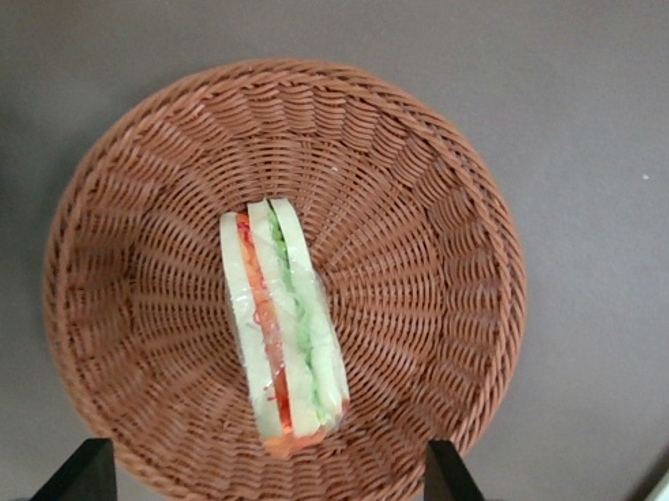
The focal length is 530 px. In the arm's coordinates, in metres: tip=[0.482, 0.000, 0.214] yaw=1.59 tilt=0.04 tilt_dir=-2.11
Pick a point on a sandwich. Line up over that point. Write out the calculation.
Sandwich: at (286, 339)
Going straight down, the gripper lands at: (295, 352)
Offset right in the picture ≈ -0.005 m
Offset up in the picture ≈ 0.005 m
Picture right, in the arm's axes = (cos(yaw), sin(yaw)) = (cos(1.59), sin(1.59)) = (-0.019, 1.000)
Picture up, in the arm's axes = (-sin(yaw), cos(yaw)) = (-1.000, -0.019)
Move = offset right × picture right + offset up × picture up = -0.005 × (-0.019, 1.000) + 0.005 × (-1.000, -0.019) = (-0.005, -0.005) m
Goal = tip + move = (0.482, 0.000) + (-0.005, -0.005) = (0.477, -0.005) m
Length of the move = √((-0.005)² + (-0.005)²) = 0.007 m
Lined up before moving (within 0.02 m)? 0.007 < 0.02, so yes
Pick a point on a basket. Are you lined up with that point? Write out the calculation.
Basket: at (405, 214)
Going straight down, the gripper lands at: (295, 352)
Offset right in the picture ≈ 0.067 m
Offset up in the picture ≈ 0.068 m
Picture right, in the arm's axes = (cos(yaw), sin(yaw)) = (cos(1.59), sin(1.59)) = (-0.019, 1.000)
Picture up, in the arm's axes = (-sin(yaw), cos(yaw)) = (-1.000, -0.019)
Move = offset right × picture right + offset up × picture up = 0.067 × (-0.019, 1.000) + 0.068 × (-1.000, -0.019) = (-0.069, 0.066) m
Goal = tip + move = (0.482, 0.000) + (-0.069, 0.066) = (0.413, 0.066) m
Length of the move = √((-0.069)² + 0.066²) = 0.095 m
Lined up (within 0.02 m)? 0.095 ≥ 0.02, so no
